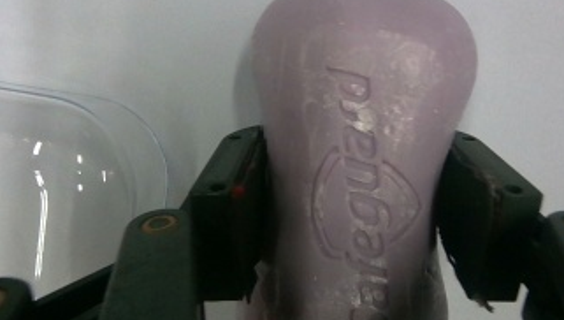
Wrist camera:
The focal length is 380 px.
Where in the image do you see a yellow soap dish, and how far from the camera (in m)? no yellow soap dish visible
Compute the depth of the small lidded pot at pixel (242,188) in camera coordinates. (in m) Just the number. not in the image
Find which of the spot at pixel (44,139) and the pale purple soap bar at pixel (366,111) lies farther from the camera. spot at pixel (44,139)
